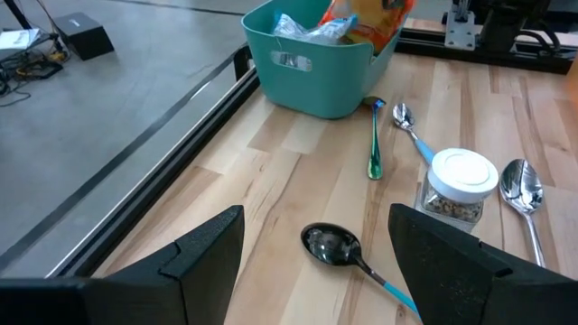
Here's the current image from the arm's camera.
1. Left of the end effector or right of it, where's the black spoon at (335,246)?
Right
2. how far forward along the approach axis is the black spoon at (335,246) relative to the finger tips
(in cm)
Around 13.5 centimeters
